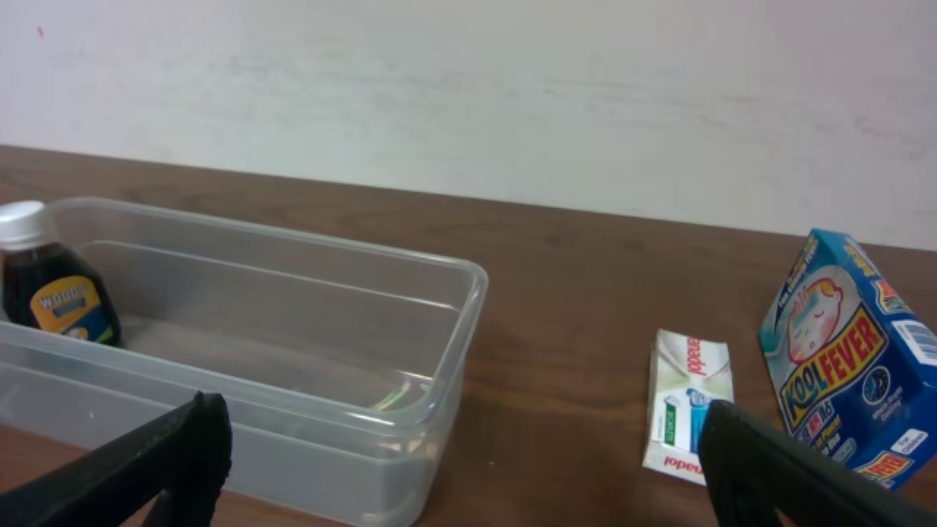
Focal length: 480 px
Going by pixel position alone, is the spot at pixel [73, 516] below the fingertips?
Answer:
Yes
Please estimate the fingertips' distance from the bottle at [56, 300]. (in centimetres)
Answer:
Approx. 33 centimetres
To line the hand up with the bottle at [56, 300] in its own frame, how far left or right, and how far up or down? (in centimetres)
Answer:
26 centimetres to the left; 7 centimetres down
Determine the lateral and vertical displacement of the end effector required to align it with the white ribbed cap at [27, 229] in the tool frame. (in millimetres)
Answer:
261 millimetres to the left; 28 millimetres down
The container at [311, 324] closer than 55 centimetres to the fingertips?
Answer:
Yes
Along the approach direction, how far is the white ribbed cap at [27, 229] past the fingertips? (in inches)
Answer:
Approx. 7 inches
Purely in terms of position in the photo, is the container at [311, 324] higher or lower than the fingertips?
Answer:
Higher
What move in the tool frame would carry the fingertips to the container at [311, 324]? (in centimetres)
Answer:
11 centimetres to the left; 12 centimetres down; 23 centimetres forward
